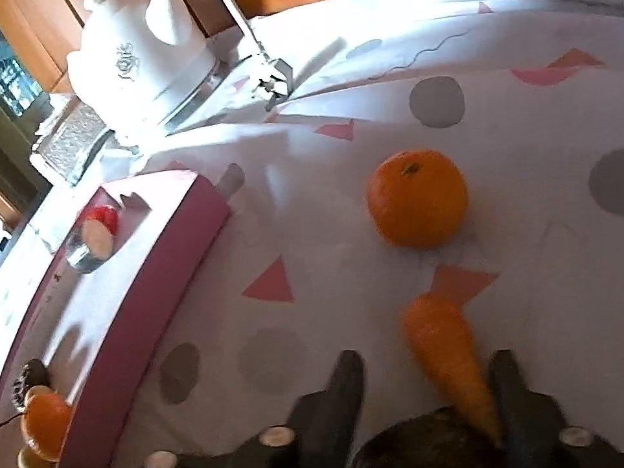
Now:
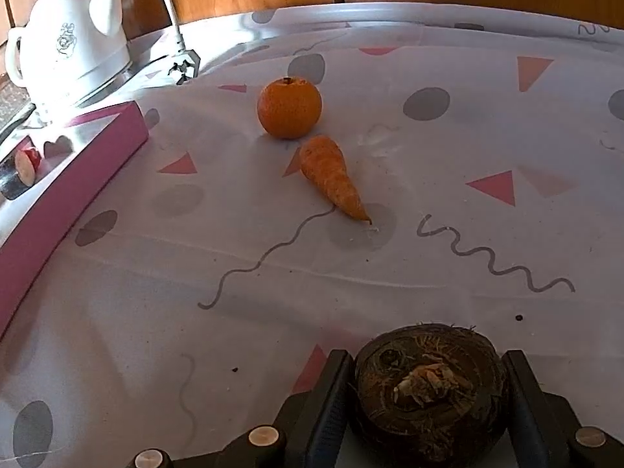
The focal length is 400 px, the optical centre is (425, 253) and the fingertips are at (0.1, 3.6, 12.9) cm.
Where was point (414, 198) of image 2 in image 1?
[613, 405]
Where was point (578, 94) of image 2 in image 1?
out of view
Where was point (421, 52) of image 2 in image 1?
[605, 81]
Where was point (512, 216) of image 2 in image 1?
out of view
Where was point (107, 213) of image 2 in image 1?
[188, 348]
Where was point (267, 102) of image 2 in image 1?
[380, 200]
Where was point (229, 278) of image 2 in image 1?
out of view
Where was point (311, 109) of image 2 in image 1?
[448, 210]
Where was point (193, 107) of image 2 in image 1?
[283, 173]
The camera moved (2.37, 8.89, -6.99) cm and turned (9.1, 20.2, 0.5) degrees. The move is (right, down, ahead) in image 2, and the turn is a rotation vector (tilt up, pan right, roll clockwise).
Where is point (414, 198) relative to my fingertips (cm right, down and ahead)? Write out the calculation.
In image 1: (613, 405)
Lens distortion: significant, but it mostly cancels in the depth
With the camera's turn undone = (613, 405) rotated by (-9.1, -20.2, -0.5) degrees = (468, 463)
Shift in y = 463 - 198 = 265 px
Pixels from centre = 463 - 253 = 210 px
Depth = (focal length * move down - pixels from centre * move ahead) / shift = (400 * 8.89 - 210 * (-6.99)) / 265 = (3556 - (-1467.9)) / 265 = 5023.9 / 265 = 19.0 cm
Right of the camera = (x - centre x) * depth / focal length = (414 - 425) * 19.0 / 400 = -0.5 cm
Down from the camera = (y - centre y) * depth / focal length = (198 - 253) * 19.0 / 400 = -2.6 cm
From the fingertips = (right, down, depth) - fingertips = (-0.5, -2.6, 19.0) - (0.1, 3.6, 12.9) = (-0.6, -6.2, 6.1) cm
Between the fingers? no
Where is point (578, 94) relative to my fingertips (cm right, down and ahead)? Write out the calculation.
In image 1: out of view, so can't triangulate
Estimated depth: about 23.8 cm
Right of the camera: about 10.3 cm
Down from the camera: about -10.7 cm
From the fingertips = (right, down, depth) - fingertips = (10.3, -10.7, 23.8) - (0.1, 3.6, 12.9) = (10.2, -14.3, 10.9) cm
Between the fingers? no
